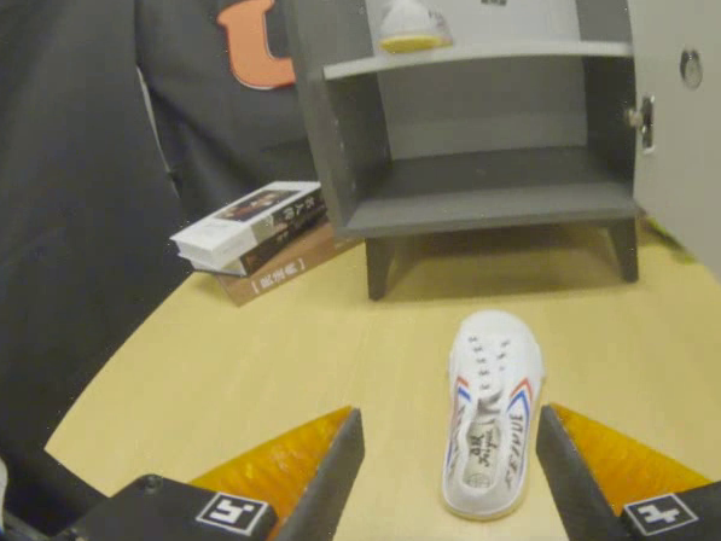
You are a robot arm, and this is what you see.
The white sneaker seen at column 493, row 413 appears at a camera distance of 29 cm.
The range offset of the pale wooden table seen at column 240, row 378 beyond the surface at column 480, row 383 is 13 cm.
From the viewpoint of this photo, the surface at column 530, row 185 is 47 cm away.
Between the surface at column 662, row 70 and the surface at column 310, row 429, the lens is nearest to the surface at column 310, row 429.
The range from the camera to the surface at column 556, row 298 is 45 cm.
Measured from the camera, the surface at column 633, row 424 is 26 cm away.
